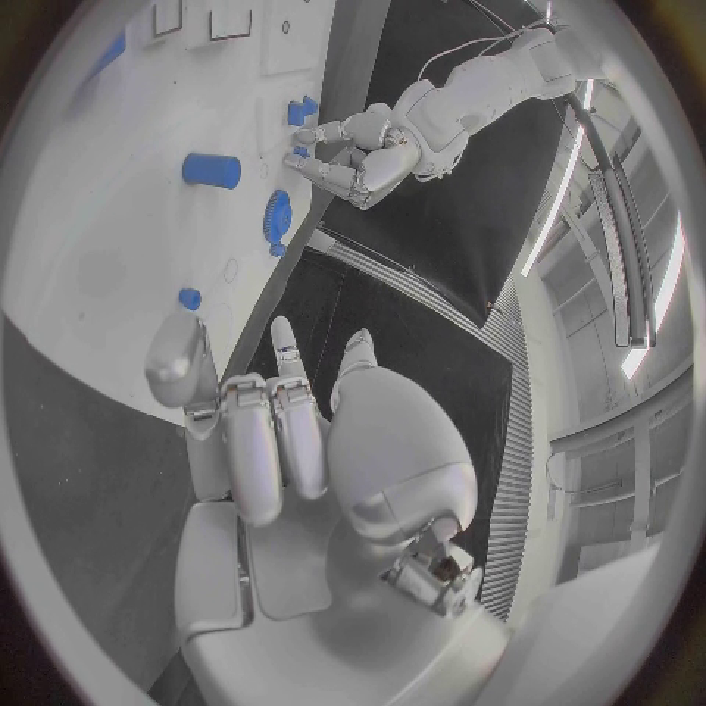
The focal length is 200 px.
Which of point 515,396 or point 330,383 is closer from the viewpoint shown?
point 330,383

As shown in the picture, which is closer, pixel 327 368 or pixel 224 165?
pixel 224 165

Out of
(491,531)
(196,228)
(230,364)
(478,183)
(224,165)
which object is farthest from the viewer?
(491,531)

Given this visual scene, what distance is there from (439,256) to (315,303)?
2.299 feet

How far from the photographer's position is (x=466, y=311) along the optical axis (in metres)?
1.15

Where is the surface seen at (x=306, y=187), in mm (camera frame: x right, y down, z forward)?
(-75, -246, 318)

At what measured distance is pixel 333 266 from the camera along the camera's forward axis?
961 millimetres

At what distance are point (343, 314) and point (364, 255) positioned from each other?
15.87 inches

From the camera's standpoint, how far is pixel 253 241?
0.716 feet

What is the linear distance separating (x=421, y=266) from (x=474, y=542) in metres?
1.28

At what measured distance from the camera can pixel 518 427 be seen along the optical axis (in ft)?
3.30

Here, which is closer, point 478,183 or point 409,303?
point 478,183

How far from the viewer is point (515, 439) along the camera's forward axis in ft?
3.24

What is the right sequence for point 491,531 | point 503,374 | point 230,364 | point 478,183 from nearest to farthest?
point 230,364, point 478,183, point 491,531, point 503,374

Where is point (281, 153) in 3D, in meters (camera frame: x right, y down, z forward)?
(-0.081, -0.198, 0.192)

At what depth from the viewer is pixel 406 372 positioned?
0.90 meters

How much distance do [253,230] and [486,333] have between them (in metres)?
1.50

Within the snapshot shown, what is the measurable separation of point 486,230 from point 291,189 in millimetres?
971

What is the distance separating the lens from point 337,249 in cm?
106.6

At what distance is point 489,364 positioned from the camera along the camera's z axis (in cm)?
103.7

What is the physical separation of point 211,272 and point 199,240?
0.116ft

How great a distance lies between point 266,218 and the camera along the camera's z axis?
22.1 centimetres

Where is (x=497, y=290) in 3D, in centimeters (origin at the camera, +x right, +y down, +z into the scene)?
(90.5, -29.9, 96.9)
